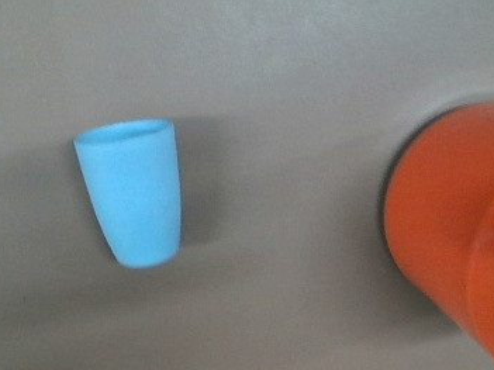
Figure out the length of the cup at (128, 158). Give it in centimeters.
around 12.0 cm
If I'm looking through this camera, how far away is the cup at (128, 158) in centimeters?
around 39.8 cm
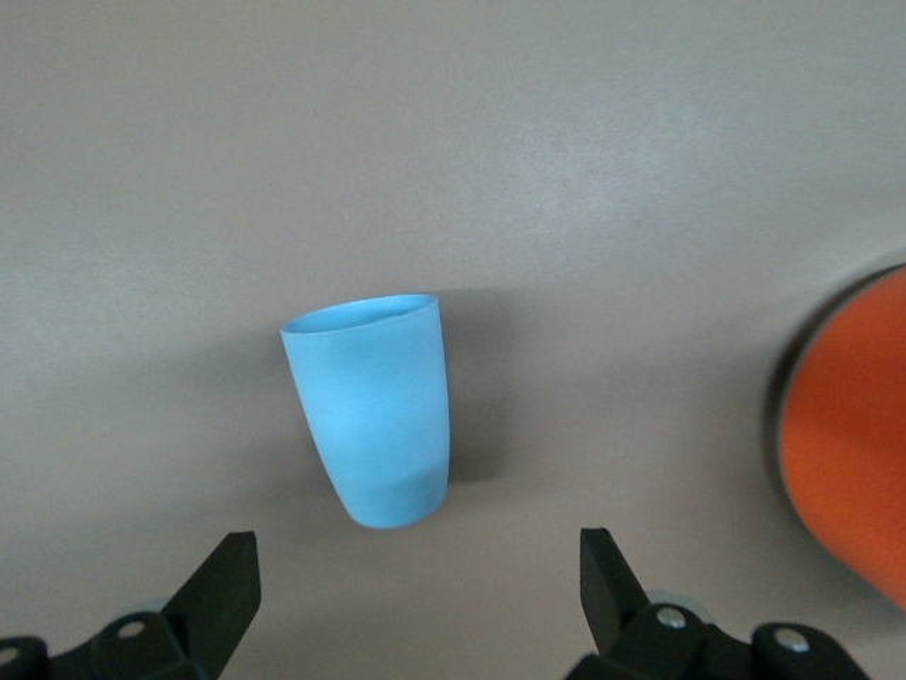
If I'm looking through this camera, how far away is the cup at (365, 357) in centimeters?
around 24.0 cm
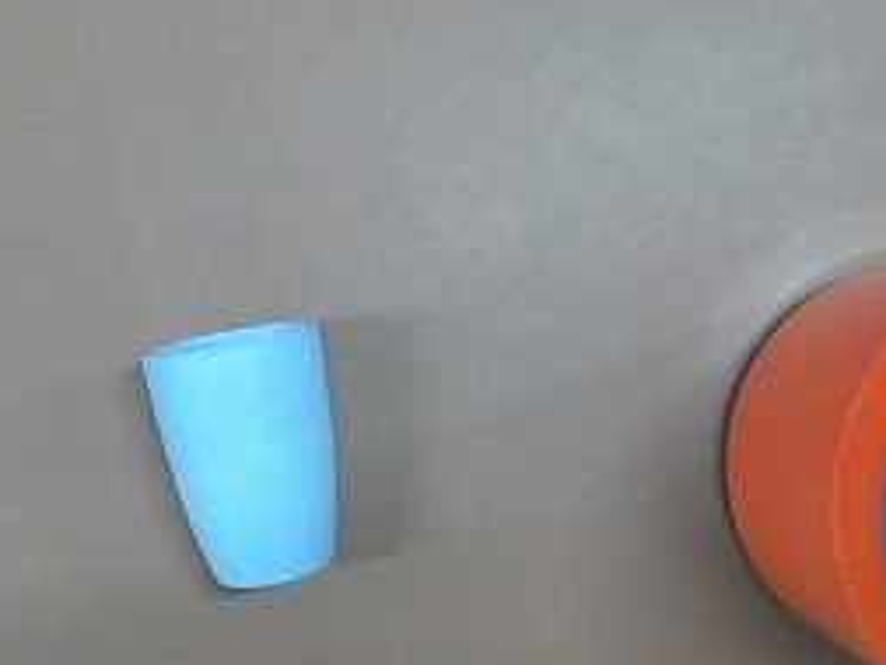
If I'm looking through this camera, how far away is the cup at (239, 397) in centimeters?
around 55.8 cm
